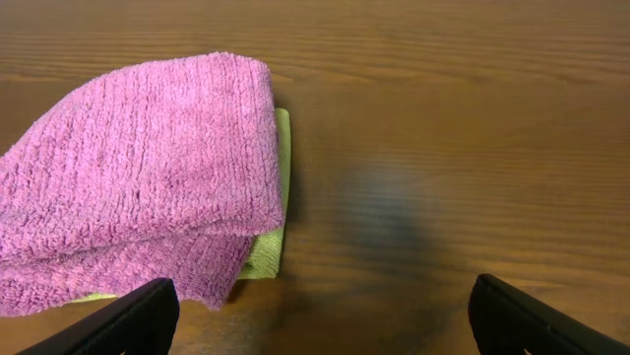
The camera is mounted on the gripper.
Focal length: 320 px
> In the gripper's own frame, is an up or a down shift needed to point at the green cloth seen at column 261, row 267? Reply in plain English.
For pointing at the green cloth seen at column 261, row 267, the required vertical shift in the gripper frame is down.
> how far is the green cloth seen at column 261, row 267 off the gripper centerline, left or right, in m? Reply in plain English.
I need to move sideways to line up with the green cloth seen at column 261, row 267, and the move is 0.032 meters to the left.
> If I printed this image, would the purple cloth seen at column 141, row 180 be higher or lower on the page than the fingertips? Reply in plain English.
The purple cloth seen at column 141, row 180 is higher in the image.
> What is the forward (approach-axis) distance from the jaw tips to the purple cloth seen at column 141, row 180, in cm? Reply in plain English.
The along-axis distance from the fingertips to the purple cloth seen at column 141, row 180 works out to 7.4 centimeters.
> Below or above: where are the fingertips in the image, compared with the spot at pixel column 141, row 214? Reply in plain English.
In the image, the fingertips are below the spot at pixel column 141, row 214.
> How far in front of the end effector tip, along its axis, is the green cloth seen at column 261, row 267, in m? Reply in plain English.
To be level with the green cloth seen at column 261, row 267, the gripper must still advance 0.074 meters.
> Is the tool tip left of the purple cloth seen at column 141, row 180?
No.
